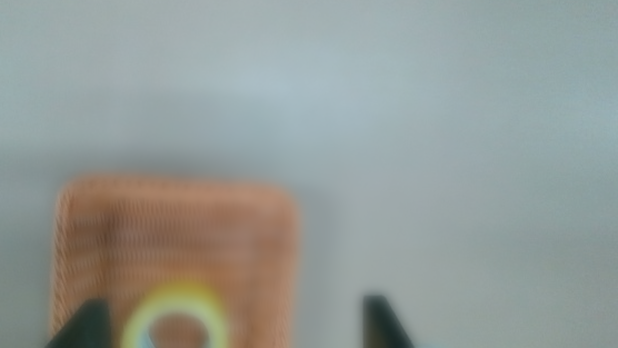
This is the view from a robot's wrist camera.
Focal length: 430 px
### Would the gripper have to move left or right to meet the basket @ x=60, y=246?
left

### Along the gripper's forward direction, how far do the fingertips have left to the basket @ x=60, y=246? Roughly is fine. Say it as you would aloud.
twenty-five centimetres

